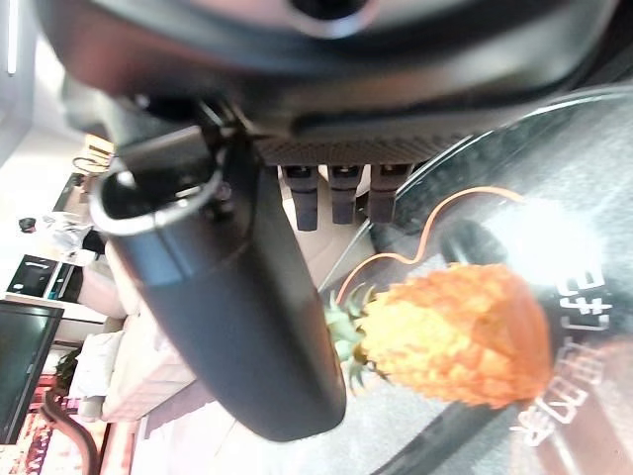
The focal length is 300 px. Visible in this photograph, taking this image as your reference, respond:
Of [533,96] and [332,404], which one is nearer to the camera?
[533,96]

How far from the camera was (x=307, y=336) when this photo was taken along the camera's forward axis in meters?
0.07

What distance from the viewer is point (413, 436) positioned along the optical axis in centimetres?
26.9

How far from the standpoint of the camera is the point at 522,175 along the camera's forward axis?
0.24 metres

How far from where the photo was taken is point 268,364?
0.06m

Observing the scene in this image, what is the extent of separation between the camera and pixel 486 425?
8.75 inches

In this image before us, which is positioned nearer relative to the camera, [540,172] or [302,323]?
[302,323]

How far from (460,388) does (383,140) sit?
16.9 cm

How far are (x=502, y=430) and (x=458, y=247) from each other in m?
0.15

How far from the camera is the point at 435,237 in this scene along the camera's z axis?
11.86 inches

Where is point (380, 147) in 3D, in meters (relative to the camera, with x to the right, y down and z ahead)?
(0.016, -0.023, 0.069)

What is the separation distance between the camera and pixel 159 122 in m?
0.05

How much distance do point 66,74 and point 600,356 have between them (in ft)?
0.88

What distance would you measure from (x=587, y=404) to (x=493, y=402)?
63 mm

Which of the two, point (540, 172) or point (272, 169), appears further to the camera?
point (540, 172)

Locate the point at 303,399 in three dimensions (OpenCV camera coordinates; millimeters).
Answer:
(-2, 36, 70)

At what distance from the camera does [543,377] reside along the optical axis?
0.17 metres

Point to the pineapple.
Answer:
(457, 335)
